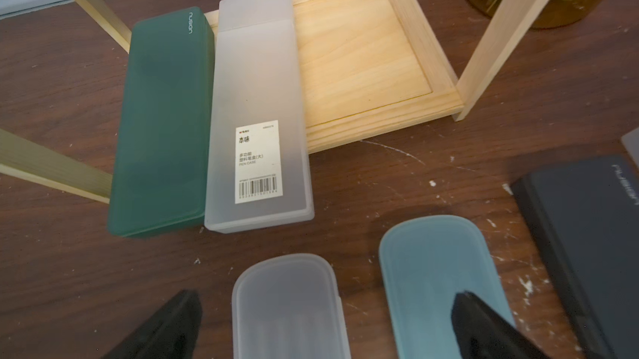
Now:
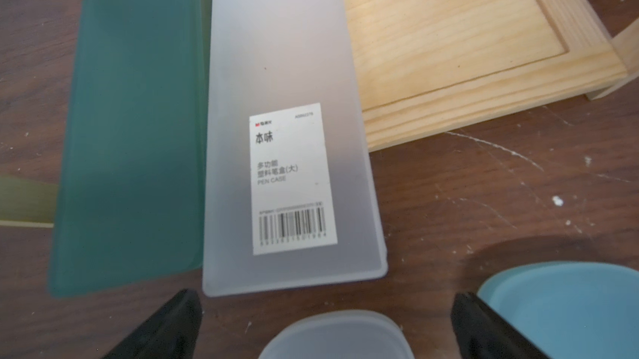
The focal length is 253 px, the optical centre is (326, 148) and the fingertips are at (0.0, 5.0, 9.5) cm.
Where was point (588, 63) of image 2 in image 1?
[442, 98]
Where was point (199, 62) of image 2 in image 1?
[206, 96]
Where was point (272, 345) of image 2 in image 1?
[243, 275]
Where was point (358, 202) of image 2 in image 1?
[296, 174]
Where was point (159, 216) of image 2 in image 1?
[177, 186]
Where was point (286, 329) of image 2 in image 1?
[253, 266]
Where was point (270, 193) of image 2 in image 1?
[246, 170]
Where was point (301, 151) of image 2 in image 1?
[265, 147]
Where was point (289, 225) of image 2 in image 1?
[256, 187]
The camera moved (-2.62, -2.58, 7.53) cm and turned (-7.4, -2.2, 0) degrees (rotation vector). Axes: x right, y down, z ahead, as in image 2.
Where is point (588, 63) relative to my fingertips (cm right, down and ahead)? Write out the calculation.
In image 1: (442, 98)
Lens distortion: small
With the camera's turn undone = (442, 98) rotated by (7.4, 2.2, 0) degrees = (458, 62)
Disparity in x = 458 - 588 = -130 px
Pixels from centre = 458 - 326 = 132 px
Depth = (focal length × move right - pixels from centre × move ahead) / disparity = (253 × (-2.62) - 132 × 7.53) / (-130) = (-662.86 - 993.96) / (-130) = -1656.82 / (-130) = 12.7 cm
Right of the camera ≈ 13.2 cm
Down from the camera ≈ -4.1 cm
Offset = (right, down, depth) - fingertips = (13.2, -4.1, 12.7) - (0.0, 5.0, 9.5) = (13.2, -9.1, 3.2) cm
Between the fingers? no
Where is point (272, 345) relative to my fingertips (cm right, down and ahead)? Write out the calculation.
In image 1: (243, 275)
Lens distortion: small
With the camera's turn undone = (243, 275) rotated by (7.4, 2.2, 0) degrees = (258, 235)
Disparity in y = 235 - 345 = -110 px
Pixels from centre = 235 - 148 = 87 px
Depth = (focal length × move down - pixels from centre × move ahead) / disparity = (253 × (-2.58) - 87 × 7.53) / (-110) = (-652.74 - 655.11) / (-110) = -1307.85 / (-110) = 11.9 cm
Right of the camera ≈ -2.5 cm
Down from the camera ≈ 8.7 cm
Offset = (right, down, depth) - fingertips = (-2.5, 8.7, 11.9) - (0.0, 5.0, 9.5) = (-2.5, 3.7, 2.4) cm
Between the fingers? no
